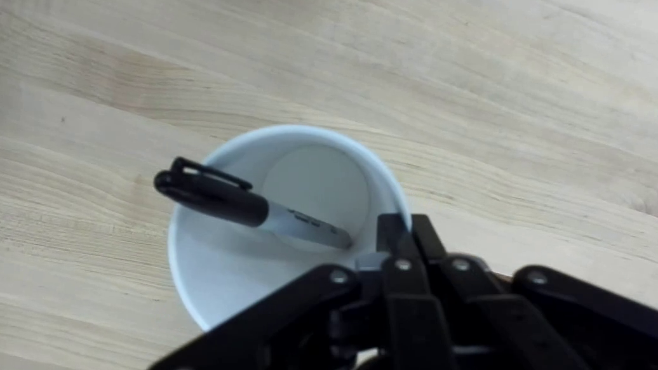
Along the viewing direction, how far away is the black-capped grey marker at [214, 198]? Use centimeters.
About 15.5 centimeters from the camera.

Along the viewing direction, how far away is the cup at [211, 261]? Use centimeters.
About 18.8 centimeters from the camera.

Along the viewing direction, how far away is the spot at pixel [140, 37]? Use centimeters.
About 33.1 centimeters from the camera.

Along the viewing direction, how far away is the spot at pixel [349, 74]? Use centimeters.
About 35.1 centimeters from the camera.

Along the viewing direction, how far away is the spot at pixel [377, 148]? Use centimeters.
About 36.4 centimeters from the camera.

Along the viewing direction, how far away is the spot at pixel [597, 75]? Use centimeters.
About 37.3 centimeters from the camera.

